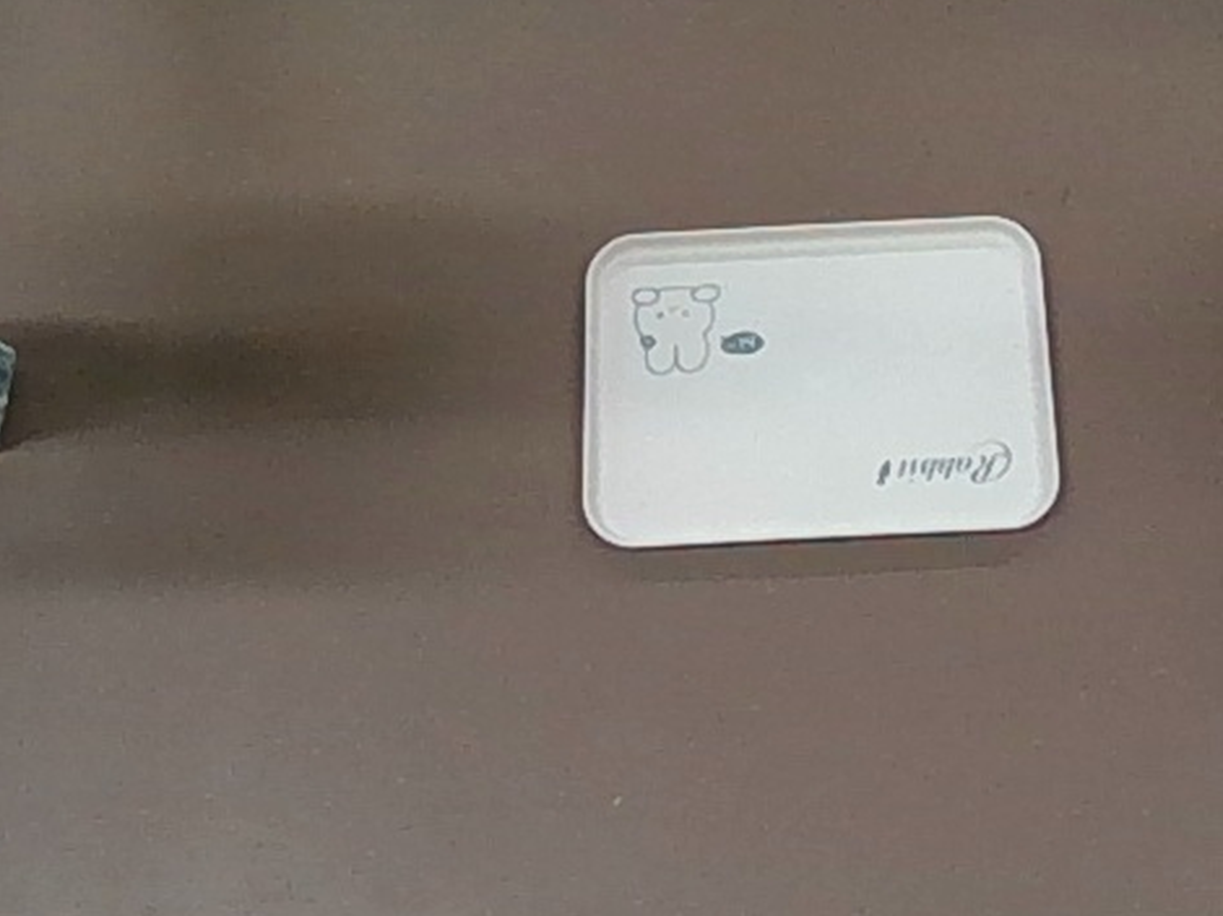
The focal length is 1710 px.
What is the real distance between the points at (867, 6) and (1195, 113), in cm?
24.5
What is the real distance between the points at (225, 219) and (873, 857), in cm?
62.1
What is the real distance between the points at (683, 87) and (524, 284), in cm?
18.5
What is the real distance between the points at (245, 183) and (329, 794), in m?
0.433
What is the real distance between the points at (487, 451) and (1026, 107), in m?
0.442
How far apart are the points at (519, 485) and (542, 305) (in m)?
0.127
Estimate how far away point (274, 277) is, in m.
1.172
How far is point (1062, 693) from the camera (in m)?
1.061
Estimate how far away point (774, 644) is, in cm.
108.1
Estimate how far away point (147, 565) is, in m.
1.104
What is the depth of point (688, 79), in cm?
122.2
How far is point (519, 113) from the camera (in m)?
1.215
